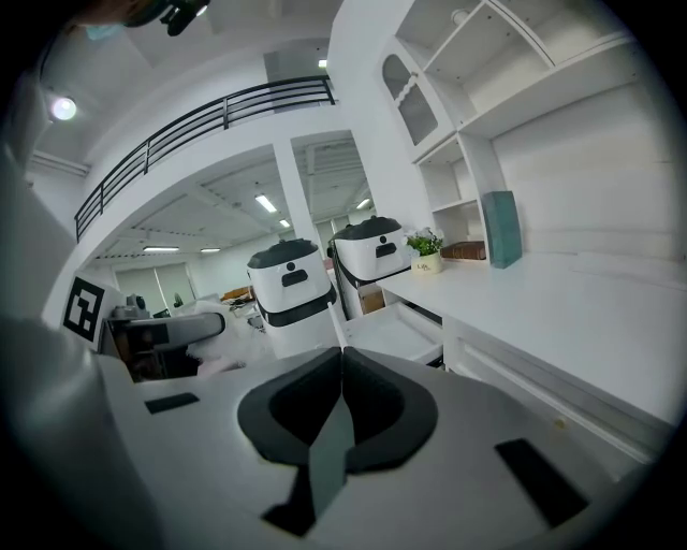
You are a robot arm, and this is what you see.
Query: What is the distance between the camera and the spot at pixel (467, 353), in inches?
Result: It's 10.8 in away.
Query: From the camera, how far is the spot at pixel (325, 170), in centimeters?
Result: The camera is 316.4 cm from the spot at pixel (325, 170).
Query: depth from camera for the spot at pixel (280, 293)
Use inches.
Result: About 37.9 in.
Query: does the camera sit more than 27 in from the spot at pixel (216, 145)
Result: yes
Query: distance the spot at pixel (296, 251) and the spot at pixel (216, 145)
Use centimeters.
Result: Roughly 192.5 cm.
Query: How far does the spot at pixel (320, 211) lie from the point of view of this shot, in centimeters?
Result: Close to 494.7 cm.
